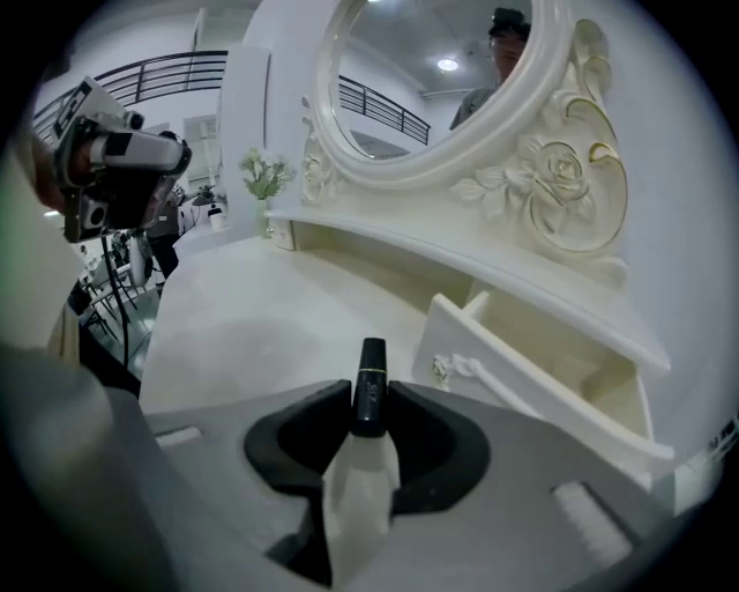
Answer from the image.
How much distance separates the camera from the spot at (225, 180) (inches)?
about 27.5 in
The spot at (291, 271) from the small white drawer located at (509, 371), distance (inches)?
about 13.2 in
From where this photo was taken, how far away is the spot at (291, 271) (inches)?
about 12.1 in
